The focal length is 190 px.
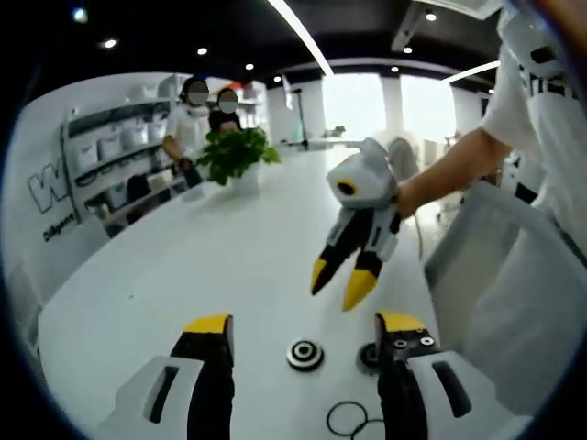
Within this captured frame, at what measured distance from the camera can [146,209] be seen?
1.962 meters

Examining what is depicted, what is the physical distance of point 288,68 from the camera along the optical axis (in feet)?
12.086

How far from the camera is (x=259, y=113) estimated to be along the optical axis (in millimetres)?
4050

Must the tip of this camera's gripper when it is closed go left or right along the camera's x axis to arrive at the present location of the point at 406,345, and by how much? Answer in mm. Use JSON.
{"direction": "right", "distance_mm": 44}

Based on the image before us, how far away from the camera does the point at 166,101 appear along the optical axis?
62.45 inches

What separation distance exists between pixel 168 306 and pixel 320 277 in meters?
0.295

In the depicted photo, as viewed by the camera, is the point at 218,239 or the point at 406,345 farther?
the point at 218,239

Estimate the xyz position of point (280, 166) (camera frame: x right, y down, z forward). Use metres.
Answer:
(-0.140, -0.409, 1.314)

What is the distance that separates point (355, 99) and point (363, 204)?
5.350 m

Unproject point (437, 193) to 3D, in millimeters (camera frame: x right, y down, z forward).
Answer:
(231, -52, 266)

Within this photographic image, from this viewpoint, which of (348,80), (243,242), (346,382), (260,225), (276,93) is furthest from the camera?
(276,93)

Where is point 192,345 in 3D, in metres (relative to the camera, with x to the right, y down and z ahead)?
(-0.051, 0.056, 0.068)

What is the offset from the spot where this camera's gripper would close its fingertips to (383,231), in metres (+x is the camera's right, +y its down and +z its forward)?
(0.093, -0.051, 0.095)

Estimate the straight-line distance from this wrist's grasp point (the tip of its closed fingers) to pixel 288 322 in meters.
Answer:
0.163

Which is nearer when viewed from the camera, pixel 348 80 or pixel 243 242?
pixel 243 242

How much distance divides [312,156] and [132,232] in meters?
1.390

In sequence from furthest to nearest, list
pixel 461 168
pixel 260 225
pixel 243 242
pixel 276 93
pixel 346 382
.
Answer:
pixel 276 93
pixel 260 225
pixel 243 242
pixel 461 168
pixel 346 382

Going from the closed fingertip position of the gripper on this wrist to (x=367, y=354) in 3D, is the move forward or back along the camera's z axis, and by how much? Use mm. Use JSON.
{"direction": "forward", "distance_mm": 60}

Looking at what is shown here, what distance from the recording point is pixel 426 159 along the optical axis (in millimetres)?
3993

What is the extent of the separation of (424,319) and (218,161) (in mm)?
815

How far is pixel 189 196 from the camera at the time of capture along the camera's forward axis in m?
0.941

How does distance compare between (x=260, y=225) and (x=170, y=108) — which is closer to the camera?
(x=260, y=225)

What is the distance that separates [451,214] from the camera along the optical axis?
70.40 inches

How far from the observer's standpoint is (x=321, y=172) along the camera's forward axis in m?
0.995

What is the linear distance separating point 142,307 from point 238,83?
4582 millimetres

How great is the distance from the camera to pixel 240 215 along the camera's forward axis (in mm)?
623

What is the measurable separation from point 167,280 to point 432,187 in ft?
1.840
